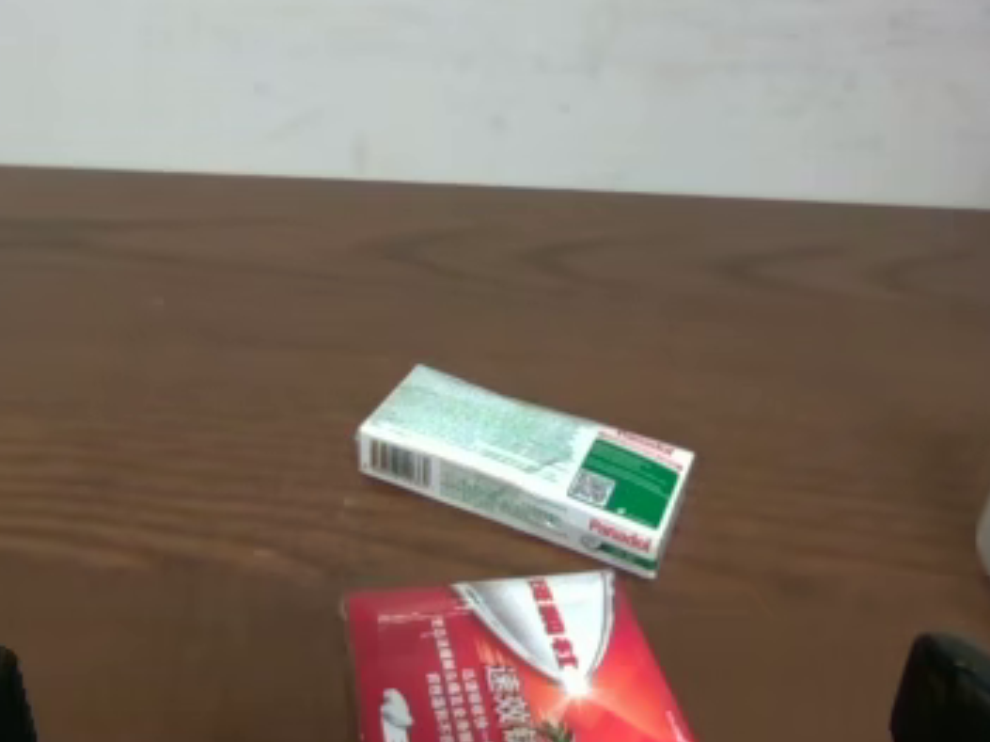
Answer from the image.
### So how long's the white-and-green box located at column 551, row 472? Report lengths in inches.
4.6 in

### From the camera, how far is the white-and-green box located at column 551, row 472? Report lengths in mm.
332 mm

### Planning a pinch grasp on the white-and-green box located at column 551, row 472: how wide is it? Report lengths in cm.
4.6 cm

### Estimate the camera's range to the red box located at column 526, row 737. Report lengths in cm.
23.3 cm

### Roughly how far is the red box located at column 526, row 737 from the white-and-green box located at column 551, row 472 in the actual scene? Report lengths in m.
0.115 m

